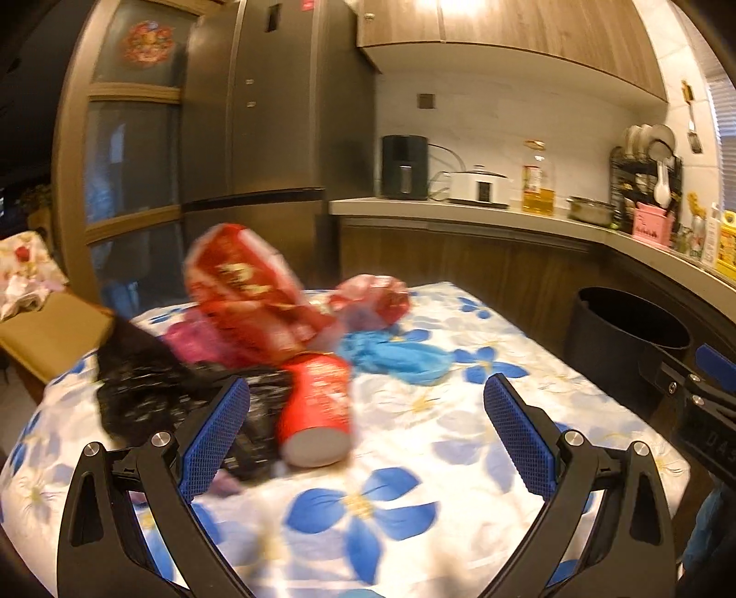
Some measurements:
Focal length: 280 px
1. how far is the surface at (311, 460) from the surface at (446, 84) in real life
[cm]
161.8 centimeters.
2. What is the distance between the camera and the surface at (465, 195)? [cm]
103.9 centimeters.
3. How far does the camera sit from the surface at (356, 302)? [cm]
33.7 centimeters.
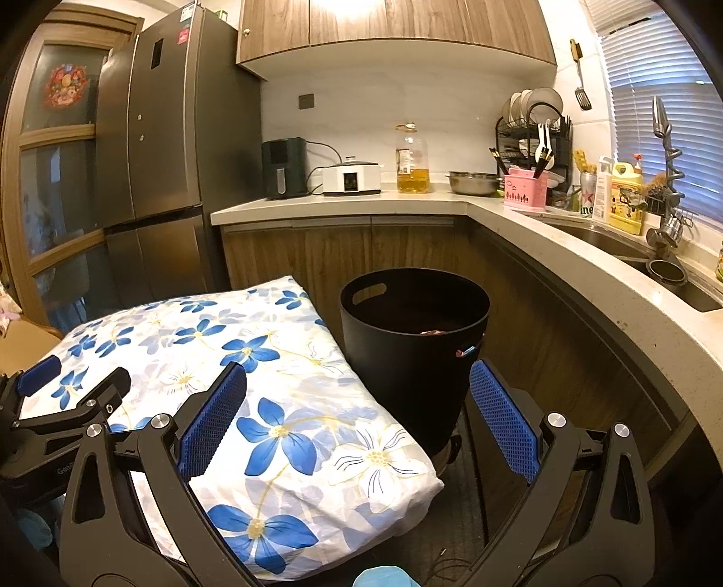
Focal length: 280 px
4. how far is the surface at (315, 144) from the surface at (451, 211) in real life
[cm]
88.1 centimeters.
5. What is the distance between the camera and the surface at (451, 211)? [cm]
87.5 centimeters.
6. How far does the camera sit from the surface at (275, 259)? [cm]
103.7 centimeters.
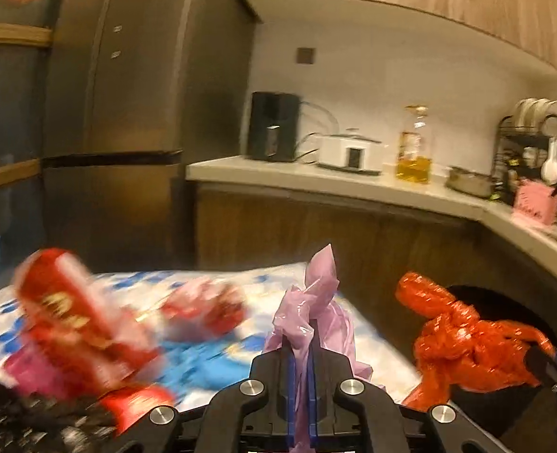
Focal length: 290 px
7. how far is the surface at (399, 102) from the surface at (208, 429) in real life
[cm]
149.6 centimeters.
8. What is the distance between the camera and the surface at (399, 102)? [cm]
125.6 centimeters.
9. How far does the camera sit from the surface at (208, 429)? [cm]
5.7 centimeters.
